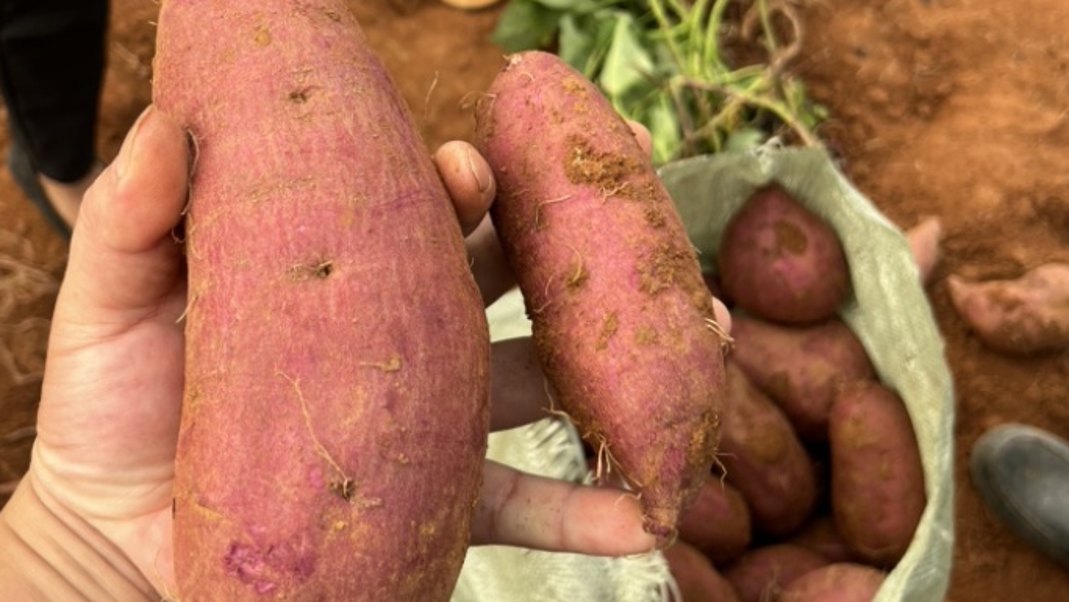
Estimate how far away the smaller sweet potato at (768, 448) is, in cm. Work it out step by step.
Endpoints: (728, 366), (810, 516)
Actual span ≈ 6.6 cm
Span in the image = √((810 − 728)² + (516 − 366)²) = 171 px
Focal length ≈ 1350 px
Distance = focal length × actual span / span in the image = 1350 × 6.6 / 171 = 52.1 cm
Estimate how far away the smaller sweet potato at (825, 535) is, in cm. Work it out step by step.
Endpoints: (812, 519), (848, 560)
Actual span ≈ 2.2 cm
Span in the image = √((848 − 812)² + (560 − 519)²) = 55 px
Distance = focal length × actual span / span in the image = 1350 × 2.2 / 55 = 54.0 cm
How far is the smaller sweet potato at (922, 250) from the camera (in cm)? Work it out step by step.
Endpoints: (912, 226), (930, 280)
Actual span ≈ 2.6 cm
Span in the image = √((930 − 912)² + (280 − 226)²) = 57 px
Distance = focal length × actual span / span in the image = 1350 × 2.6 / 57 = 61.6 cm
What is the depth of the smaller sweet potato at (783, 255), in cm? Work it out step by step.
Endpoints: (781, 187), (781, 325)
Actual span ≈ 5.6 cm
Span in the image = 325 − 187 = 138 px
Distance = focal length × actual span / span in the image = 1350 × 5.6 / 138 = 54.8 cm
